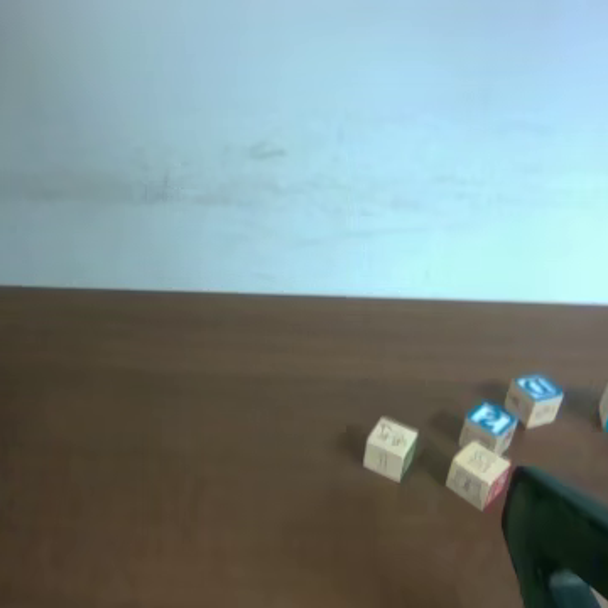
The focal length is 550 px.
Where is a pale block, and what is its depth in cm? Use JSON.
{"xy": [536, 396], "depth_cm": 45.7}
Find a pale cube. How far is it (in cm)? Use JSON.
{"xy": [394, 438], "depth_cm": 42.3}
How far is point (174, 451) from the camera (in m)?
0.455
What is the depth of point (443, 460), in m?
0.442
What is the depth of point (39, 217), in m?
0.633
